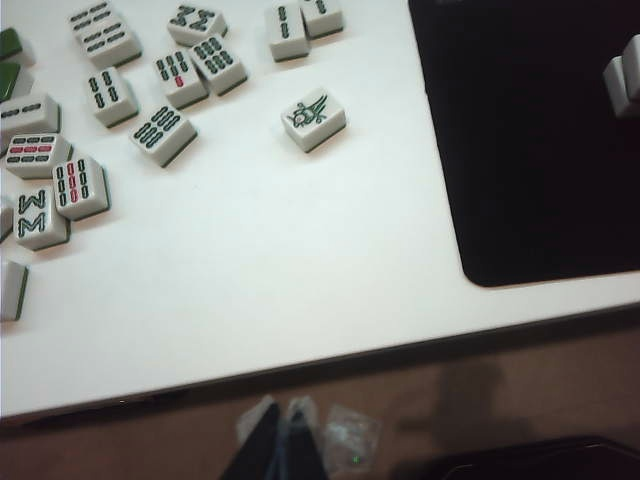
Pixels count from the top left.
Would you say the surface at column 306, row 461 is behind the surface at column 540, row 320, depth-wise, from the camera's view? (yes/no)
No
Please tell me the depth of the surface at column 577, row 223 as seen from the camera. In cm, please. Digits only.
32.4
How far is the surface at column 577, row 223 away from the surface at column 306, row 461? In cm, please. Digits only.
30.9
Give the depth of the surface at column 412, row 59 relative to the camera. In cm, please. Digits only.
39.6
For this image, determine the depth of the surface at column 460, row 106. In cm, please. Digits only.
37.0
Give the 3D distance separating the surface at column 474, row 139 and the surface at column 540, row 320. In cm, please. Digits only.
14.5
